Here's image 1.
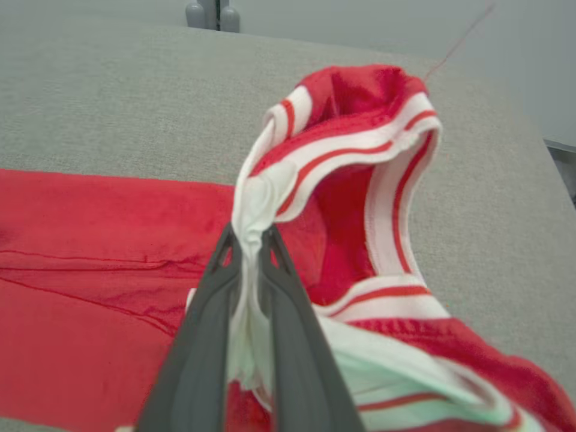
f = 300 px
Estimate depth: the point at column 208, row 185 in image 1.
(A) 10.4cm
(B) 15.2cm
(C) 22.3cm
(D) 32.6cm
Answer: (C)
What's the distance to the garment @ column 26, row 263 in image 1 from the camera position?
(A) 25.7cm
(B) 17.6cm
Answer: (B)
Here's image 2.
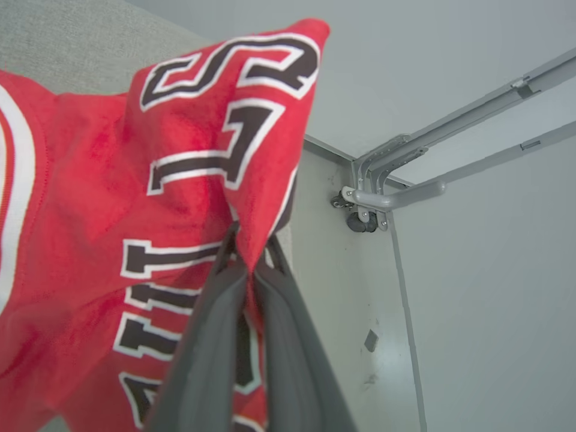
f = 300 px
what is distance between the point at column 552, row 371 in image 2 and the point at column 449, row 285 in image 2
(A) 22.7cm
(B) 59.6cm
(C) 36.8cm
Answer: (A)
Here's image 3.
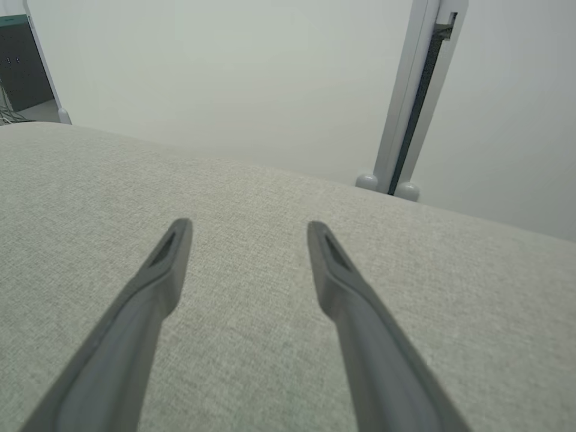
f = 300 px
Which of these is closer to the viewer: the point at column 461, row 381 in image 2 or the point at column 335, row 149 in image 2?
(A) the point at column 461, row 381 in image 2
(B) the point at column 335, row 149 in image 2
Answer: (A)
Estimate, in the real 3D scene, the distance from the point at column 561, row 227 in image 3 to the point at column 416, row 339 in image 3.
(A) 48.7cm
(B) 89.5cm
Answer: (A)
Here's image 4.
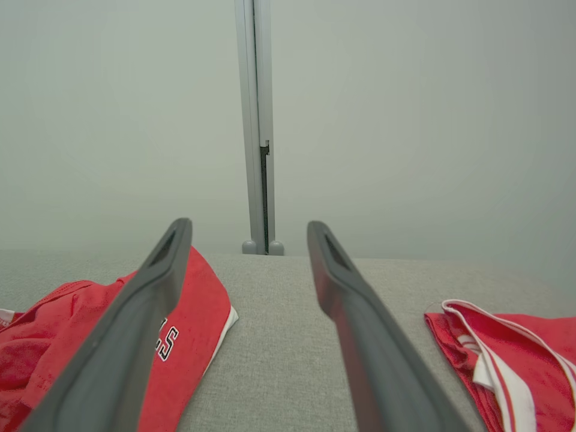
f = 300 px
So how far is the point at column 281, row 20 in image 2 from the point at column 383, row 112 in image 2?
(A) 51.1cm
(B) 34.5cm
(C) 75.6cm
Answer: (B)
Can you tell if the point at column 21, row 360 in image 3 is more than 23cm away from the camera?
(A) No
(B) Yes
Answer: (A)
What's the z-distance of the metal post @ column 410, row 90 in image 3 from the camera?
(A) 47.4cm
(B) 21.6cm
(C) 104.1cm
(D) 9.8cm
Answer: (A)
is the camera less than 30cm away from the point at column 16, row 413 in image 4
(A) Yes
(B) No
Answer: (A)
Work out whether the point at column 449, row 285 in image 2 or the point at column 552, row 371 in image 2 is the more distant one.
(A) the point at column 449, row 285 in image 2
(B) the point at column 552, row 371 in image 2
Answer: (A)
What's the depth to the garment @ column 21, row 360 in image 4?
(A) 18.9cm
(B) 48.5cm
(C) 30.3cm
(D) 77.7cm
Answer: (A)
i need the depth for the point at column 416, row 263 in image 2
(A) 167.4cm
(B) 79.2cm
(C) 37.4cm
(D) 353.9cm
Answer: (B)
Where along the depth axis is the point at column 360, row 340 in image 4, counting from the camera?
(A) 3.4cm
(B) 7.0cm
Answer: (B)
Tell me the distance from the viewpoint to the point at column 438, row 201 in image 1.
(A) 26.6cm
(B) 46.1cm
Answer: (A)
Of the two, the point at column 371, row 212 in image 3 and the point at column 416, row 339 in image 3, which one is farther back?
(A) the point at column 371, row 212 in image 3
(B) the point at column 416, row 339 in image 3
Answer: (A)
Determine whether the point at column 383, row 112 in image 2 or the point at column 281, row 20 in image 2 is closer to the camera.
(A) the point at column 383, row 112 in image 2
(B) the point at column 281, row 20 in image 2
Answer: (B)
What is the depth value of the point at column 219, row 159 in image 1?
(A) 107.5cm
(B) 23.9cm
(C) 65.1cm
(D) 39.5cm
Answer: (B)
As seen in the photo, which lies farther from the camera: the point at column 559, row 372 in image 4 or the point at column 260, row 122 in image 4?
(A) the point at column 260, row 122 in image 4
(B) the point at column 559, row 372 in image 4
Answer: (A)
